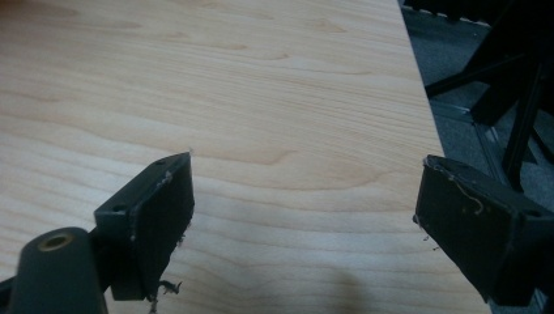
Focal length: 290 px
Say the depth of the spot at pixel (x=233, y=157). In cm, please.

15

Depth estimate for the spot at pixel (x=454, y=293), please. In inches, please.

5

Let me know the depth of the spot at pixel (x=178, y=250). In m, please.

0.11

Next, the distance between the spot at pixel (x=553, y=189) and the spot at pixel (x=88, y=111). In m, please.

1.44

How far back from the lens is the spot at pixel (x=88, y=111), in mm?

156

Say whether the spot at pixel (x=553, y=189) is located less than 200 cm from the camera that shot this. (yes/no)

Yes.

